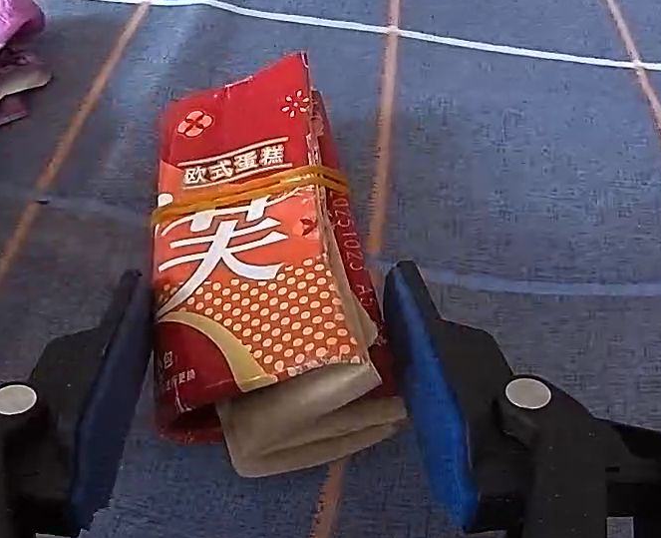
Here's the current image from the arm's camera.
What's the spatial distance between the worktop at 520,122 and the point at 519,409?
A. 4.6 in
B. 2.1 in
A.
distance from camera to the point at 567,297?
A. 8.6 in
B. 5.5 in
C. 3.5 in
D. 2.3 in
B.
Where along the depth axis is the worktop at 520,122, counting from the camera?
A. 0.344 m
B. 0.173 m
B.
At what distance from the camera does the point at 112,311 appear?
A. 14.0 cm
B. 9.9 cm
B.
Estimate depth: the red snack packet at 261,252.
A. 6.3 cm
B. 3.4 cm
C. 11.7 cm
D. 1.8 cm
C.
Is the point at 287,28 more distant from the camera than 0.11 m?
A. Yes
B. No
A.
